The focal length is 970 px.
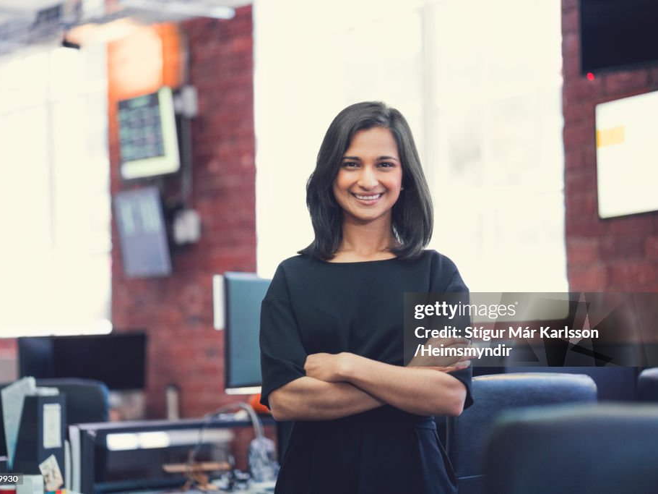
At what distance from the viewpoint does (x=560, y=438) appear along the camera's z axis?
3.08 ft

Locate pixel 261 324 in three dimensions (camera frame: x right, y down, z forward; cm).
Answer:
(-11, 13, 162)

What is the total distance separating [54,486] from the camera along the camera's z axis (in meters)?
2.35

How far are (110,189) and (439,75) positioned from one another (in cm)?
261

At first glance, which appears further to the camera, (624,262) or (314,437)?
(624,262)

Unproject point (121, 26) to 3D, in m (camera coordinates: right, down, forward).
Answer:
(-1.24, -1.32, 5.79)

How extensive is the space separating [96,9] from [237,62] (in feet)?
2.88

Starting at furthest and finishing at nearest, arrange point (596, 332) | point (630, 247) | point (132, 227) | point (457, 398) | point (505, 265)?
point (132, 227) > point (505, 265) > point (630, 247) > point (596, 332) > point (457, 398)

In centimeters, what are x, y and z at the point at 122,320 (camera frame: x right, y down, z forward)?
(-139, 49, 651)

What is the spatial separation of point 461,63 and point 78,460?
286 cm

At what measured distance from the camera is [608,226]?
157 inches

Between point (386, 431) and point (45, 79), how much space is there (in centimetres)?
665

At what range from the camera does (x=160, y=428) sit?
350cm

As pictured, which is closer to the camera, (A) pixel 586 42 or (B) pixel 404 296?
(B) pixel 404 296

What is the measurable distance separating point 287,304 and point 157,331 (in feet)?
15.7

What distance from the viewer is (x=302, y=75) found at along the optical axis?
5653 millimetres

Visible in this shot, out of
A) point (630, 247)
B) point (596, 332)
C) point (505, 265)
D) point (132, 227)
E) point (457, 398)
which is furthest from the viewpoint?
point (132, 227)

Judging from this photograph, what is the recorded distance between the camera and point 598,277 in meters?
4.02

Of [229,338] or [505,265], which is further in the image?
[505,265]

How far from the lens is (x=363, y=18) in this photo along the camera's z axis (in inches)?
214

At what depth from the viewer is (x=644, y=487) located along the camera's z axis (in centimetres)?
98

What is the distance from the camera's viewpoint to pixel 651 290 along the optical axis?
12.5 ft

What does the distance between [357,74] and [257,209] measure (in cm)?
97
